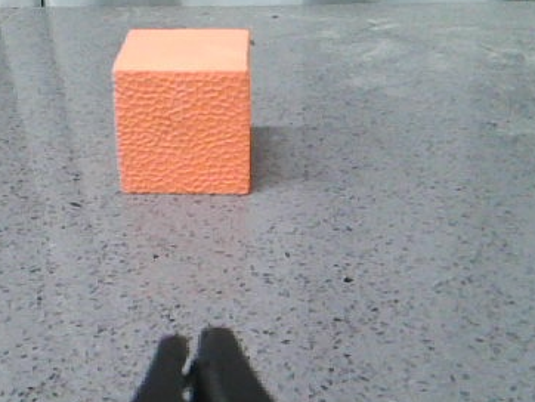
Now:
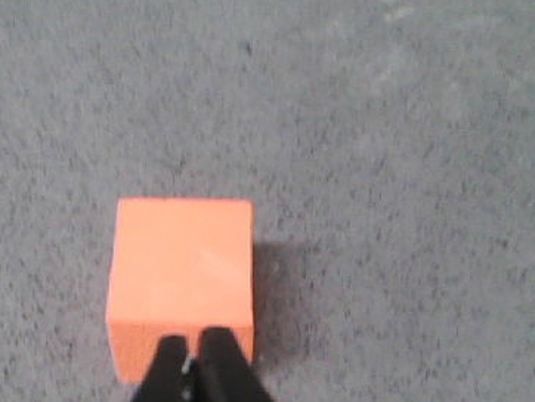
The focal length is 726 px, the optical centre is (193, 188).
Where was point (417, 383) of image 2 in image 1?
[416, 193]
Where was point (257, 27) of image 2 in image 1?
[260, 34]
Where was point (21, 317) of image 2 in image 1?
[32, 162]
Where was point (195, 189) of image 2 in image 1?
hidden
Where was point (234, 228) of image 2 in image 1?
[235, 37]
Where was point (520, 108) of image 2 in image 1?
[500, 64]
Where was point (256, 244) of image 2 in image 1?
[257, 127]
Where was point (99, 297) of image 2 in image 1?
[107, 153]
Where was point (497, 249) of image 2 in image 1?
[488, 127]
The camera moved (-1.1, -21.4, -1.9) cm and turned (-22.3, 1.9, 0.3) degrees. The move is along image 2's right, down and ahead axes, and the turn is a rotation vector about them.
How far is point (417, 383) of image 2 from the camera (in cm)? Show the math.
In image 1: (416, 193)
Lens distortion: small
Corrected for the turn = (416, 193) rotated by (22.3, -1.9, -0.3) degrees = (405, -104)
Shift in y = -104 - 383 = -487 px
Pixels from centre = -104 - 188 = -292 px
Depth = (focal length * move down - pixels from centre * move ahead) / shift = (726 * (-21.4) - (-292) * (-1.9)) / (-487) = (-15536.4 - 554.8) / (-487) = -16091.2 / (-487) = 33.0 cm
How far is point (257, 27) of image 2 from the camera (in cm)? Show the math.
In image 1: (260, 34)
Lens distortion: small
Corrected for the turn = (260, 34) rotated by (22.3, -1.9, -0.3) degrees = (244, -306)
Shift in y = -306 - 27 = -333 px
Pixels from centre = -306 - 188 = -494 px
Depth = (focal length * move down - pixels from centre * move ahead) / shift = (726 * (-21.4) - (-494) * (-1.9)) / (-333) = (-15536.4 - 938.6) / (-333) = -16475 / (-333) = 49.5 cm
